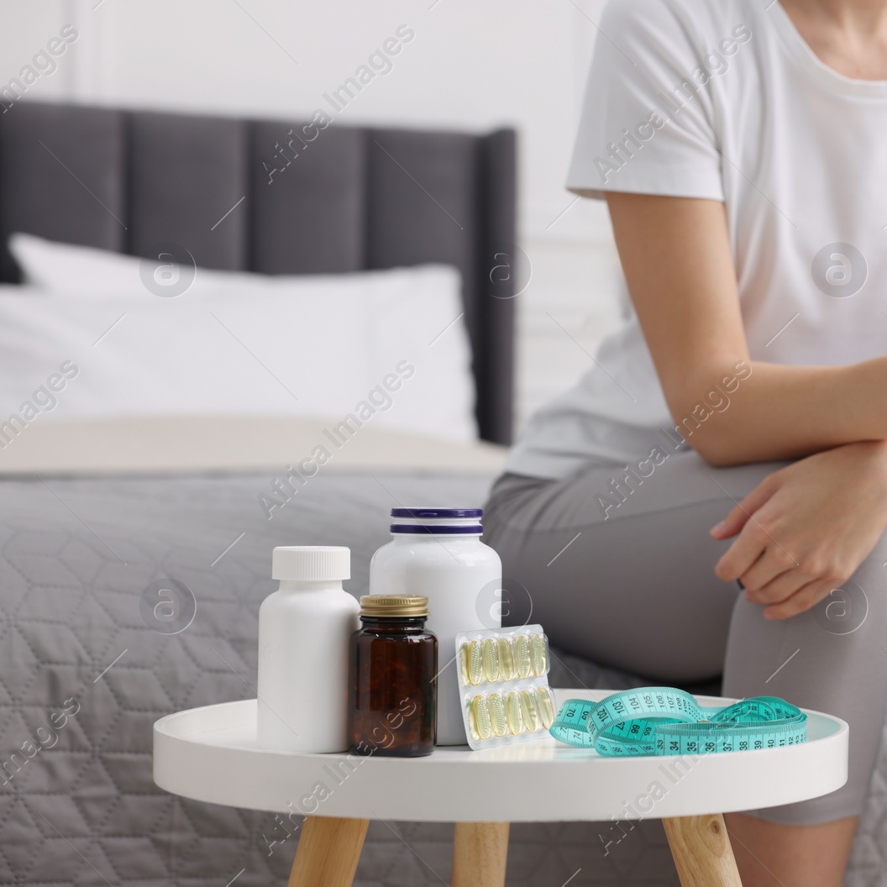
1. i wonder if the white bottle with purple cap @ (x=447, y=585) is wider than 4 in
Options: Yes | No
No
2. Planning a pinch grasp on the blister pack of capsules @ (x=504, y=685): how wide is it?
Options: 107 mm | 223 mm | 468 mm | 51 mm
51 mm
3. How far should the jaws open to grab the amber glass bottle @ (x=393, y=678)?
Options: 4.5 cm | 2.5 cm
4.5 cm
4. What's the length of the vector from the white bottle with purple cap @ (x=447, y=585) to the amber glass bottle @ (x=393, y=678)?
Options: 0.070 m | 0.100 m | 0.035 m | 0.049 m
0.070 m
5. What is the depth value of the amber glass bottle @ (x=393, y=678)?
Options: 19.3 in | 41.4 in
41.4 in
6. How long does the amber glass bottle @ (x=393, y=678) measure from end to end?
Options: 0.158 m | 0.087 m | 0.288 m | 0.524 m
0.087 m
